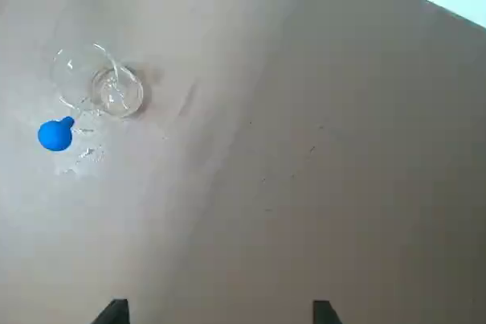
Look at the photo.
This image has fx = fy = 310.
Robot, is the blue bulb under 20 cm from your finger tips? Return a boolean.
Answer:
false
